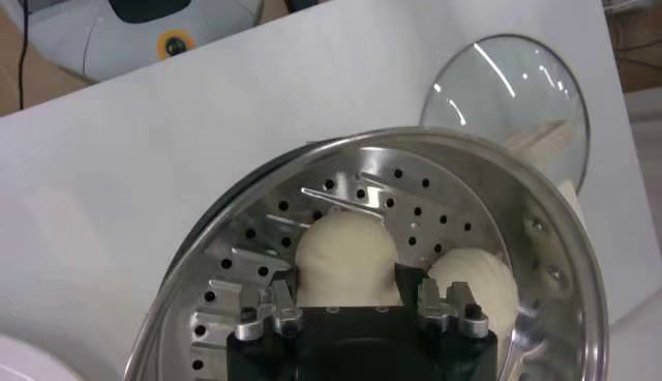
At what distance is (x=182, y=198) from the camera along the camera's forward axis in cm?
34.9

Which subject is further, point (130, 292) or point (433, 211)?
point (130, 292)

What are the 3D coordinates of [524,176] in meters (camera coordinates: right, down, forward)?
(0.117, -0.012, 0.207)

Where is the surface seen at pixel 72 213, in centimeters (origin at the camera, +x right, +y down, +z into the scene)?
(-24.8, 1.6, 32.1)

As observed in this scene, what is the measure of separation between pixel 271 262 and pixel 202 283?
1.78 inches

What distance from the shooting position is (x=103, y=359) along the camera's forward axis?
0.337 meters

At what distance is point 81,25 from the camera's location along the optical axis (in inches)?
29.48

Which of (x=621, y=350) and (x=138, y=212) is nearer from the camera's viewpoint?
(x=138, y=212)

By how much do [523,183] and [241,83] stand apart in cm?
28.5

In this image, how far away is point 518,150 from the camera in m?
0.401

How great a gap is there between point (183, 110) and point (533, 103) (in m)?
0.454

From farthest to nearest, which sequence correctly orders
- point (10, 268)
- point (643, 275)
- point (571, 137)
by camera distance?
1. point (643, 275)
2. point (571, 137)
3. point (10, 268)

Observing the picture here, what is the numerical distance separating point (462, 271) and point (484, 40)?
34.4 cm

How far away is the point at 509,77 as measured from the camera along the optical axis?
1.511 ft

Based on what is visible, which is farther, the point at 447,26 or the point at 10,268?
the point at 447,26

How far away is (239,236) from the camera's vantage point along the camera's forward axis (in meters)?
0.222

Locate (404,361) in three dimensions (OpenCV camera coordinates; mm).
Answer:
(27, 63, 130)

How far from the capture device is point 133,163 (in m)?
0.333

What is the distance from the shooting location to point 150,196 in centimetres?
34.0

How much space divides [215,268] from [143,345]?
2.45 inches

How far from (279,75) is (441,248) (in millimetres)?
247

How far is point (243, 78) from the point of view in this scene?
360 millimetres

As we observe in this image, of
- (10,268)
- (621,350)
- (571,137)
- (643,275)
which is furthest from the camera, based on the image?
(643,275)
